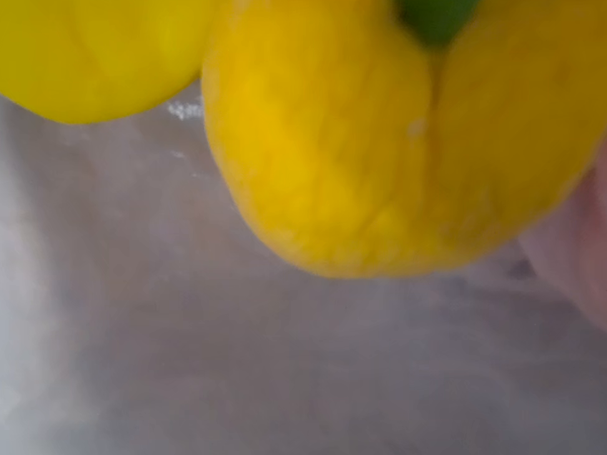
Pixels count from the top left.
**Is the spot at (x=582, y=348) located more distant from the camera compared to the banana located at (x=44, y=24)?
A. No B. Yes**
B. Yes

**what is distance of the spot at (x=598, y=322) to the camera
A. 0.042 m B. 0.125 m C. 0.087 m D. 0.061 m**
B. 0.125 m

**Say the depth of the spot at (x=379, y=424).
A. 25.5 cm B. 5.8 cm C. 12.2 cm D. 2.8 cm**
C. 12.2 cm

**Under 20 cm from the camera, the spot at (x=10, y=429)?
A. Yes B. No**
A. Yes

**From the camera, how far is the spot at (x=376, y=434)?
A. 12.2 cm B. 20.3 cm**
A. 12.2 cm

